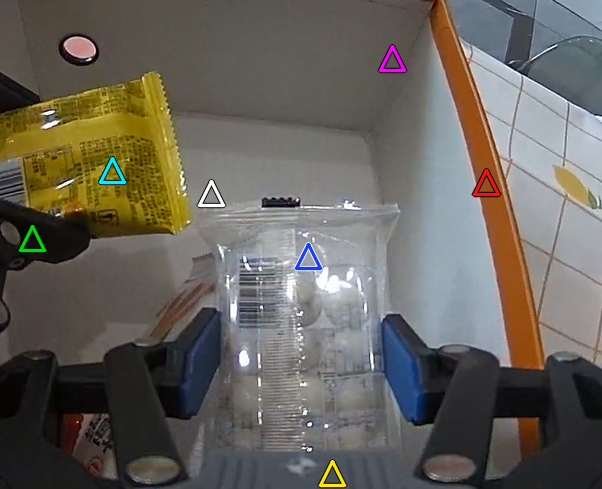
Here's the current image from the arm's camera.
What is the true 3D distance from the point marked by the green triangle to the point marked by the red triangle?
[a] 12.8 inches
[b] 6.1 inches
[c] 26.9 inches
b
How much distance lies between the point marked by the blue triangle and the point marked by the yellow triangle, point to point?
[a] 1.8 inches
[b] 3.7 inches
b
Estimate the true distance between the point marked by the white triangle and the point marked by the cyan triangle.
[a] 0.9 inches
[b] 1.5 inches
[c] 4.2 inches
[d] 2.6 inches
c
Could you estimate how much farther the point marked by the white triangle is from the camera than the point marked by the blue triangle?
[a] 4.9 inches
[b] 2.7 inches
a
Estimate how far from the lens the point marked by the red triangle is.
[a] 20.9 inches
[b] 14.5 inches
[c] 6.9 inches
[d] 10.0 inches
c
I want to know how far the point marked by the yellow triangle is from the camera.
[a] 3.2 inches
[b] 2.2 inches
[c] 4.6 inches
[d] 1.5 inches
b
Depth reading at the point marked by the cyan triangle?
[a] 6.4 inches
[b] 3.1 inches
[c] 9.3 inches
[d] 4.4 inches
a
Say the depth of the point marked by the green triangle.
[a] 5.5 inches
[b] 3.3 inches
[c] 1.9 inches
a
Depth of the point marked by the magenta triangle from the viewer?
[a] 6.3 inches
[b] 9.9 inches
b
